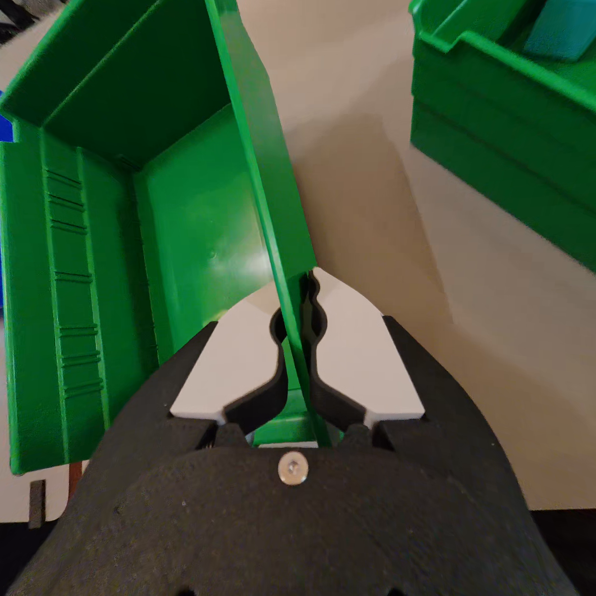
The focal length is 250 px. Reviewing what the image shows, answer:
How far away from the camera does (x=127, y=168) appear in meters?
0.276

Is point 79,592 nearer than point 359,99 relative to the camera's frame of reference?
Yes

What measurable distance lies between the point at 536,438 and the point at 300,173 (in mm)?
286

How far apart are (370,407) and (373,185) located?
21.8cm

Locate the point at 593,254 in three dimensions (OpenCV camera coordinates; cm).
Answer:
(19.3, -2.8, 16.4)

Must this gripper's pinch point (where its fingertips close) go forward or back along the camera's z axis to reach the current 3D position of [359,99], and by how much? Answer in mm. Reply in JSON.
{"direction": "forward", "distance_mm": 103}

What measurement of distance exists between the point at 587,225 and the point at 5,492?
0.586 metres

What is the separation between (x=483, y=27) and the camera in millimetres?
173

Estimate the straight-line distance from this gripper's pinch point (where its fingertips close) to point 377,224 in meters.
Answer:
0.121

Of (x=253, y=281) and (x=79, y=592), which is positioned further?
(x=253, y=281)

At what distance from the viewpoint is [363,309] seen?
0.100m

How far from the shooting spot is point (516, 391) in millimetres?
179

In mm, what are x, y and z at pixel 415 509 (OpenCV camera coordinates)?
(21, 38, 45)

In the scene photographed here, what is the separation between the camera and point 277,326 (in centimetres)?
10.4

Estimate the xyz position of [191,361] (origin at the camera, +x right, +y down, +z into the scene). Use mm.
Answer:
(-33, 20, 78)

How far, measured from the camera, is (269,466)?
5.0 centimetres

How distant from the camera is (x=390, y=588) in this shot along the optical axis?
0.121 feet

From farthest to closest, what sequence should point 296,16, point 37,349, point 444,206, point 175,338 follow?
point 296,16
point 175,338
point 444,206
point 37,349

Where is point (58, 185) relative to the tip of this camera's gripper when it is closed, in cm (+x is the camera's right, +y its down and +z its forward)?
(-20.7, -8.8, 7.3)

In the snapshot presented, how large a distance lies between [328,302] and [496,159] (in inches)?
6.59

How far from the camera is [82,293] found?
208 mm

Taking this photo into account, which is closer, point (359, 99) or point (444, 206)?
point (444, 206)

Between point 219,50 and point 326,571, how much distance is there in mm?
180

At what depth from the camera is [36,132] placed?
0.215 metres

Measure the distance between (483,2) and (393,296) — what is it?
0.195 m

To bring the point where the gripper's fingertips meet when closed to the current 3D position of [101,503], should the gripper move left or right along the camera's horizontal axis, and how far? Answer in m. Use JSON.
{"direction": "left", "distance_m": 0.037}

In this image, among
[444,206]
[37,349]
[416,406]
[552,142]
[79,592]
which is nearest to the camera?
[79,592]
